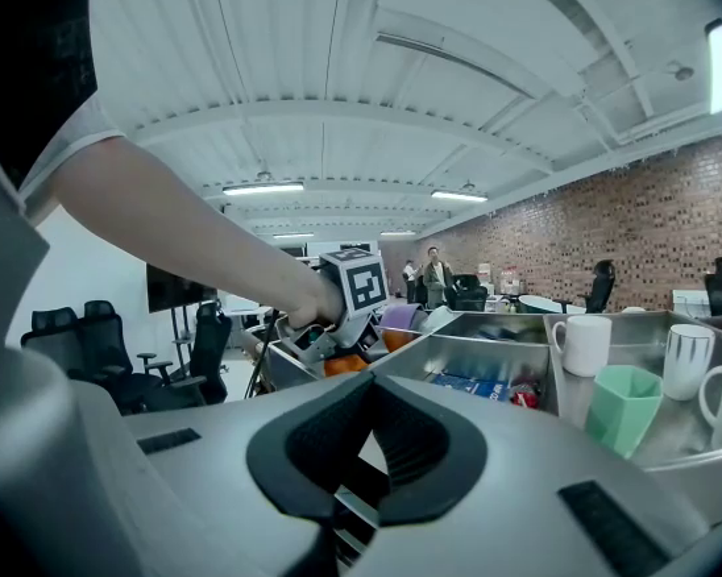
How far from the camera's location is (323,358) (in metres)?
0.260

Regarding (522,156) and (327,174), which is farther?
(327,174)

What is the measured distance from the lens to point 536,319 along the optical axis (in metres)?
0.388

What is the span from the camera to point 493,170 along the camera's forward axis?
104.54 inches

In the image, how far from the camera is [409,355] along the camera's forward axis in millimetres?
313

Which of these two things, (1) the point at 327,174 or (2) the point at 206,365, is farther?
(1) the point at 327,174

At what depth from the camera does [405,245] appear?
4672 mm

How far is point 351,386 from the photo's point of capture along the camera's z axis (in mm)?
95

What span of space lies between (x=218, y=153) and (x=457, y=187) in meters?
4.142

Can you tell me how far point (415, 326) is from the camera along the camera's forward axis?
48.9cm

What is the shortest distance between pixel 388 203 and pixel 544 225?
3.135m

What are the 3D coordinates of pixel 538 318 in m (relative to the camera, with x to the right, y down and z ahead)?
(0.432, 0.080, 0.385)

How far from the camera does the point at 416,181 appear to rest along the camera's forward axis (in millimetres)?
3294

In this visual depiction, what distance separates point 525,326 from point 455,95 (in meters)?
2.216

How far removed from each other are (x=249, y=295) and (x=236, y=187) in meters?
3.040

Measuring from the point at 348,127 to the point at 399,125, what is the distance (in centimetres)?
62.9

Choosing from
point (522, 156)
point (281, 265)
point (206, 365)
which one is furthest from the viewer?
point (522, 156)

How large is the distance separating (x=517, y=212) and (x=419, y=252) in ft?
7.844

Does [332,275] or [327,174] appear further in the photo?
[327,174]

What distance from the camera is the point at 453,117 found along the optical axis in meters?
1.644

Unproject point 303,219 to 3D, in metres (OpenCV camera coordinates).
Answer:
(-1.256, -1.481, 4.127)

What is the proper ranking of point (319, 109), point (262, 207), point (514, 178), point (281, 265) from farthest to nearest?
1. point (262, 207)
2. point (514, 178)
3. point (319, 109)
4. point (281, 265)

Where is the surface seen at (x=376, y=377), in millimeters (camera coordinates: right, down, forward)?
(8, 48, 104)
